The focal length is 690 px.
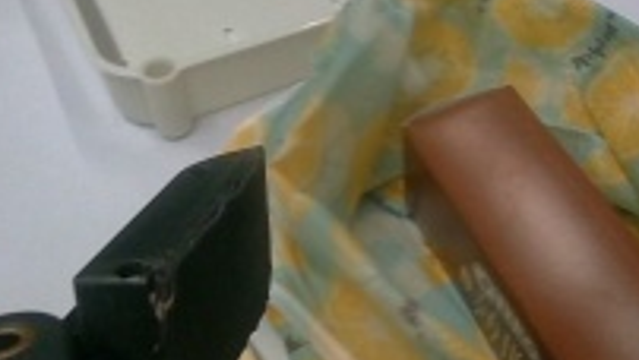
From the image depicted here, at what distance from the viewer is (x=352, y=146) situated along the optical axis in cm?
24.9

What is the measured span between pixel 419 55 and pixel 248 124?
0.081 meters

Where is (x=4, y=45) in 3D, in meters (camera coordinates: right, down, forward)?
(-0.159, -0.070, 0.380)

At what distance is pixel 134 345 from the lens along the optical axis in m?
0.072

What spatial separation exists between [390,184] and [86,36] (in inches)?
5.92

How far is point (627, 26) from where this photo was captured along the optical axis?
0.871 ft

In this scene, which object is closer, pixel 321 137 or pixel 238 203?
pixel 238 203

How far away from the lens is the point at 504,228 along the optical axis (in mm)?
222

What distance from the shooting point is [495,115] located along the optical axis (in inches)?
9.96

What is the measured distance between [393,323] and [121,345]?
0.482 ft

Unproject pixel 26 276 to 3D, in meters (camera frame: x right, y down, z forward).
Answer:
(-0.111, 0.037, 0.286)

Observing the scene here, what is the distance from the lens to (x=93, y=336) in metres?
0.072

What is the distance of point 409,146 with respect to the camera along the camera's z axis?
25.7 cm

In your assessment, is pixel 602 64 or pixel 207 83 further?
pixel 207 83

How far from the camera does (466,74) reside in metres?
0.311

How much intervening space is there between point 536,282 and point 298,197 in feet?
0.257

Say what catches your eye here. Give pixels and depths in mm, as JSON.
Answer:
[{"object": "lemon-patterned cloth", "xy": [390, 307], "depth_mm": 189}, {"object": "brown box", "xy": [612, 323], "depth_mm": 197}]

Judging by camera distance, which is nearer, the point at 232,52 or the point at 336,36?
the point at 336,36
